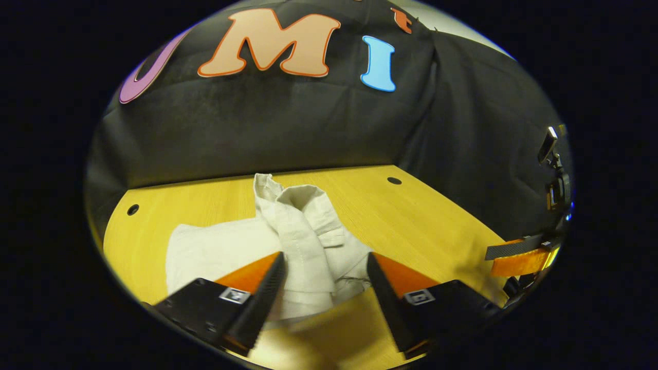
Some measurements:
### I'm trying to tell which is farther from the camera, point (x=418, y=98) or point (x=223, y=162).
Point (x=418, y=98)

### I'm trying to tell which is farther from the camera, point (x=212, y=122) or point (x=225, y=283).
Point (x=212, y=122)

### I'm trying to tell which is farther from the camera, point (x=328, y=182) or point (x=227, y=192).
Point (x=328, y=182)

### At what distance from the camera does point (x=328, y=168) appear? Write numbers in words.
Fifty-seven centimetres

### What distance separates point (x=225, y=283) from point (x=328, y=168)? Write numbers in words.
Fifty-three centimetres

